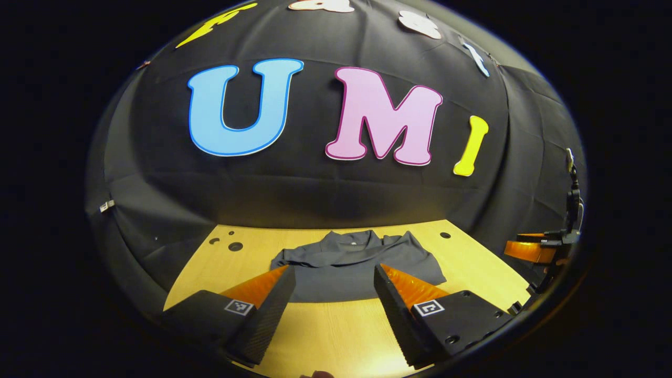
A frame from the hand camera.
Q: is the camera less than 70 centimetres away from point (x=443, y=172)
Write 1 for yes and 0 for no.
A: 1
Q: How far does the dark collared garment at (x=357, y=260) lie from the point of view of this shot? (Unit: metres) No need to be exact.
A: Roughly 0.46 metres from the viewpoint.
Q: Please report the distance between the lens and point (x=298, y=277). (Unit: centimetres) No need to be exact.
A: 37 centimetres, roughly.
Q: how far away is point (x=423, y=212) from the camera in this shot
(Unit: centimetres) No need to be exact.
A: 63 centimetres from the camera.
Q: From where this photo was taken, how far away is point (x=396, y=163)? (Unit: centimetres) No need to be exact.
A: 48 centimetres or so.
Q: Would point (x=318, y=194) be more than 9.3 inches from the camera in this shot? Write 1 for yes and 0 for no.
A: 1
